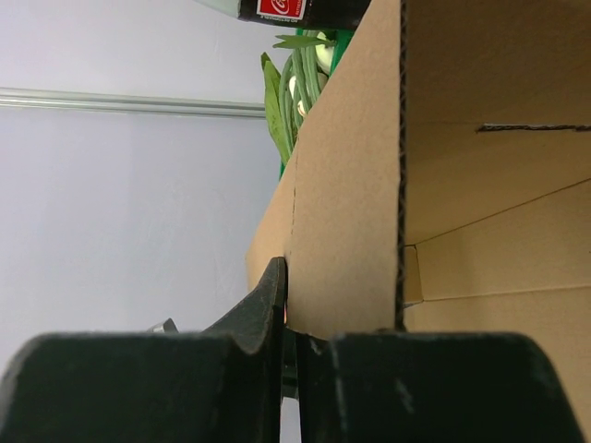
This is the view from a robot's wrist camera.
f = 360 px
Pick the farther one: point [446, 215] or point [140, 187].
point [140, 187]
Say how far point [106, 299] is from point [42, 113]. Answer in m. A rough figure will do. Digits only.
0.45
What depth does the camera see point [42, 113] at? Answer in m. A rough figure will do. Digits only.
0.81
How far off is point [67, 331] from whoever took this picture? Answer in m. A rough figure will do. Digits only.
0.73
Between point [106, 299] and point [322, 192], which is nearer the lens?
point [322, 192]
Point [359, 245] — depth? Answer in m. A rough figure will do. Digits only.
0.07
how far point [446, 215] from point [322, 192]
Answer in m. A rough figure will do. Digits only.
0.19
